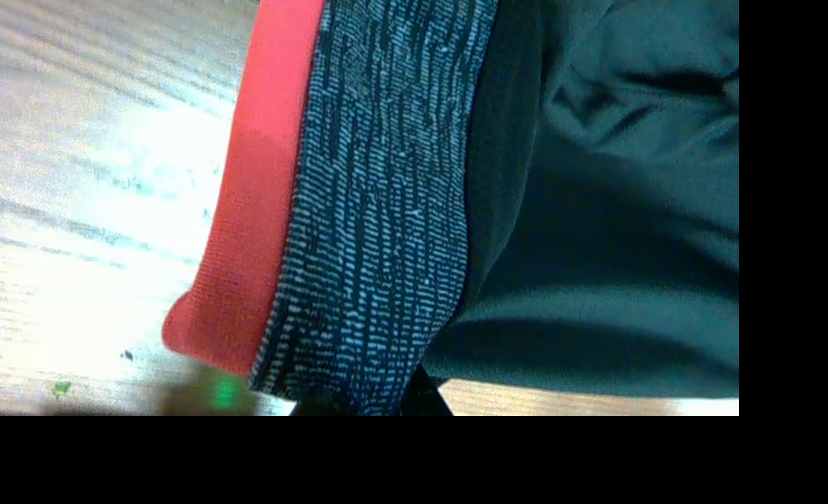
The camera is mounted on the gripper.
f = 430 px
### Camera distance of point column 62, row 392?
24.8 centimetres

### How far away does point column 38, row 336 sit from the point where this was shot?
23.2 centimetres

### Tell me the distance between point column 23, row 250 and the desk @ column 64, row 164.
5.2 centimetres

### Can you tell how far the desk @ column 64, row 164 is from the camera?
20.2 centimetres

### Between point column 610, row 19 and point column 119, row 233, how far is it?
27.9 centimetres

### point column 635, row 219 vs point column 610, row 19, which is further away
point column 635, row 219

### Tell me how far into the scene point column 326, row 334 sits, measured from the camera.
8.1 centimetres

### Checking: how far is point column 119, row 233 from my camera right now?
21.9 centimetres

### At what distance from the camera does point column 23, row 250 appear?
21.3 centimetres

